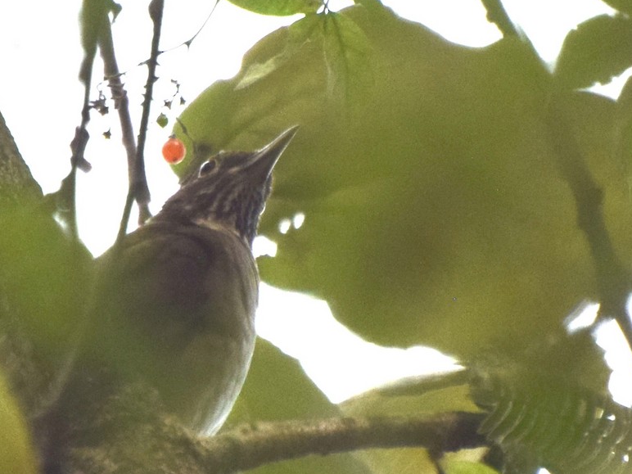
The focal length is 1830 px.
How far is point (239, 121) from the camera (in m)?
1.096
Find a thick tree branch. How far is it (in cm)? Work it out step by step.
Position in the image: (336, 439)
Opposite edges: (201, 451), (479, 423)
Size in the image = √((479 - 201)² + (451 - 423)²) = 279 px
Physical size ≈ 13.2 cm
Distance from the camera = focal length × physical size / size in the image = 1830 × 13.2 / 279 = 86.6 cm
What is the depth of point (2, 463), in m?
0.613
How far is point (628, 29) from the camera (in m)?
0.724
